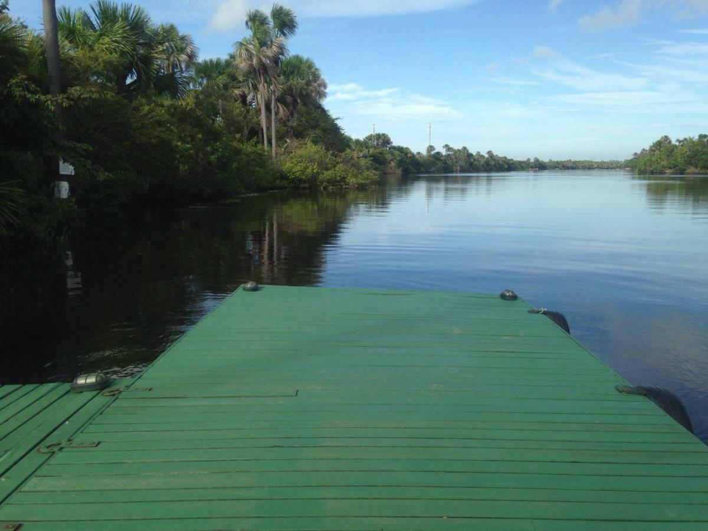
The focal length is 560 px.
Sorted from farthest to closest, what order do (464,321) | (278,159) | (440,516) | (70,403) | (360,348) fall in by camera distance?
(278,159), (464,321), (360,348), (70,403), (440,516)

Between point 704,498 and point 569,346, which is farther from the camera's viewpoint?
point 569,346

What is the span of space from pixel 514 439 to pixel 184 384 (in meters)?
2.48

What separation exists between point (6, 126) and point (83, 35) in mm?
10195

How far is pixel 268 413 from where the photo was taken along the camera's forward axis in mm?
3766

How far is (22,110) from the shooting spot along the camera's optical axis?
35.1ft

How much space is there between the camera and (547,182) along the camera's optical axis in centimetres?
7819

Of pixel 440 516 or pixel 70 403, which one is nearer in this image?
pixel 440 516

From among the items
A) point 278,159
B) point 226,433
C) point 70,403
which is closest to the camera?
point 226,433

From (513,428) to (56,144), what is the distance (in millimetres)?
12868

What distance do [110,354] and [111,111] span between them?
13884 mm

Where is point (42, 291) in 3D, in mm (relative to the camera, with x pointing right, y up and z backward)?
(-5630, -464, -10055)

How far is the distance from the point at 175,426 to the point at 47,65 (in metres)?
14.4

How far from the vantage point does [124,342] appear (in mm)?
7426

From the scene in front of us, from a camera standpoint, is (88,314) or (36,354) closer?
(36,354)

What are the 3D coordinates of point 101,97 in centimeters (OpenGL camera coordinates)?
(-757, 506, -1669)

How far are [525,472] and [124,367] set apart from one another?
5.08 meters

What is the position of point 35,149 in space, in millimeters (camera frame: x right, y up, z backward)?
(-6725, 2449, -11742)

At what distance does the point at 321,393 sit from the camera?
4137mm

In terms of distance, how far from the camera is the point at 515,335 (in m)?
5.89

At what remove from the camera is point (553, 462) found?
3.13 meters

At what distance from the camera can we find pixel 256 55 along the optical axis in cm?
4434

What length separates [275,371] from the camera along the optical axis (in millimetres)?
4633
